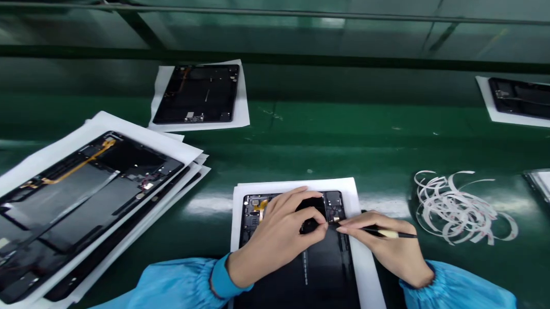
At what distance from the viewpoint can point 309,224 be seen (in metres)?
0.227

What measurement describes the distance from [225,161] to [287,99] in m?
0.234

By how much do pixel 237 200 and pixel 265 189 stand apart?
4.9 centimetres

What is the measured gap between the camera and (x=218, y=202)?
0.286m

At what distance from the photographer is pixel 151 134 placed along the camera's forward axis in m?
0.313

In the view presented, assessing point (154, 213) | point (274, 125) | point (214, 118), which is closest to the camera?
point (154, 213)

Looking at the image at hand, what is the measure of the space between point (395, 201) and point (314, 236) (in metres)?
0.156

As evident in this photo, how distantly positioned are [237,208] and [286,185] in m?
0.088

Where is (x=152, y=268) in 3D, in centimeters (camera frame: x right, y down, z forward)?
(-14.0, 17.9, 21.4)

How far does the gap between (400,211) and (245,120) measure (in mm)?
377

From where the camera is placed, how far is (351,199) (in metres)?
0.233

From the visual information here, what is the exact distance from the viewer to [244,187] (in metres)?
0.277

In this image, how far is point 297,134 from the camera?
33.3cm

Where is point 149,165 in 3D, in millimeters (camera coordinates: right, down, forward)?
(-181, 23, 287)

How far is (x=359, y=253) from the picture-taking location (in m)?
0.195

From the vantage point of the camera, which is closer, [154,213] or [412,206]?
[412,206]

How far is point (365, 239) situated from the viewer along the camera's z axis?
0.179 metres

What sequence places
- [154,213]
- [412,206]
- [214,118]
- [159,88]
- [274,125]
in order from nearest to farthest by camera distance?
[412,206] → [154,213] → [274,125] → [214,118] → [159,88]

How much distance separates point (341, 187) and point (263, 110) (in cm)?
27.9

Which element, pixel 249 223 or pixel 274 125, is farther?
pixel 274 125

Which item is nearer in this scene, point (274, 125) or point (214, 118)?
point (274, 125)

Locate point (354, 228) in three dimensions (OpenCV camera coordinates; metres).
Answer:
(0.106, 0.132, 0.189)

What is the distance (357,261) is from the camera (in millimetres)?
191
